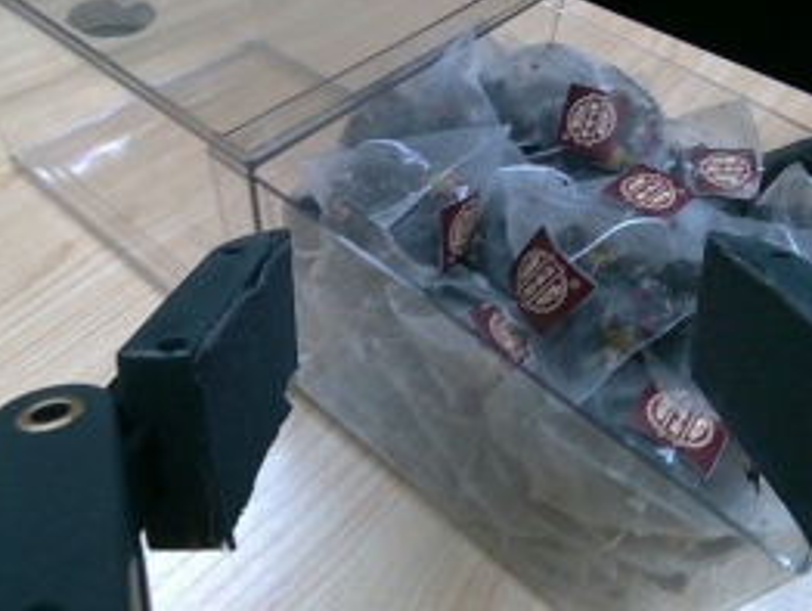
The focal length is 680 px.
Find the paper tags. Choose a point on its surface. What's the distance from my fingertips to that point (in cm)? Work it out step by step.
Where the fingertips would meet: at (488, 284), depth ≈ 11.4 cm
Paper tags: at (543, 280), depth ≈ 16.0 cm
Ahead = object depth - fingertip depth = 16.0 - 11.4 = 4.6 cm
Right of the fingertips ≈ 1.7 cm
Down from the fingertips ≈ 0.2 cm
Straight-line distance = sqrt(ahead^2 + right^2 + down^2) = sqrt(4.6^2 + 1.7^2 + 0.2^2) = 4.9 cm
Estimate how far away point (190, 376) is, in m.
0.069
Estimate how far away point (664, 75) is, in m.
0.238
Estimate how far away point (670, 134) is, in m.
0.226
